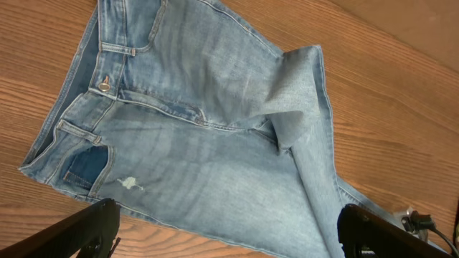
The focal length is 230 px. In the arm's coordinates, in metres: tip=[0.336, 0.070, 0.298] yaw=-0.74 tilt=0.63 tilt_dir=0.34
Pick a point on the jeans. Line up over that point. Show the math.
Jeans: pixel (214, 165)
Where the gripper would land: (169, 165)
Error right in the image: about 0.077 m
Error up in the image: about 0.000 m
Image right, in the arm's axes = (cos(yaw), sin(yaw)) = (cos(-0.74), sin(-0.74)) = (0.738, -0.674)
Image up, in the arm's axes = (-sin(yaw), cos(yaw)) = (0.674, 0.738)
Move = error right * image right + error up * image up = 0.077 * (0.738, -0.674) + 0.000 * (0.674, 0.738) = (0.057, -0.052) m
New position = tip + move = (0.336, 0.070) + (0.057, -0.052) = (0.393, 0.018) m
Distance to move = sqrt(0.057^2 + (-0.052)^2) = 0.077 m
Already lined up (within 0.02 m)? 0.077 >= 0.02, so no
